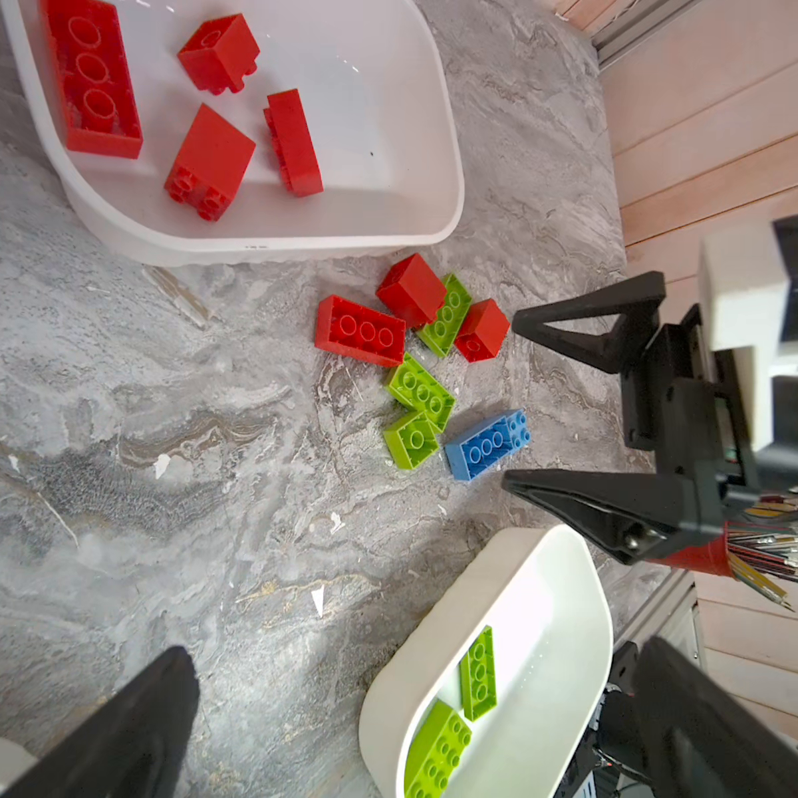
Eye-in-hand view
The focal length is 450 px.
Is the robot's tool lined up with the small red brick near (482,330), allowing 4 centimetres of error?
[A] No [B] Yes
[A] No
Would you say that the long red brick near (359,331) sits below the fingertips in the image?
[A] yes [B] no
[B] no
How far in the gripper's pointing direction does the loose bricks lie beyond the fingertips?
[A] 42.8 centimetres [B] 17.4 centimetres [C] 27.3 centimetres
[C] 27.3 centimetres
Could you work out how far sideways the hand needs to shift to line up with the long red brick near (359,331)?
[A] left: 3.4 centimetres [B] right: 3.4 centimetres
[A] left: 3.4 centimetres
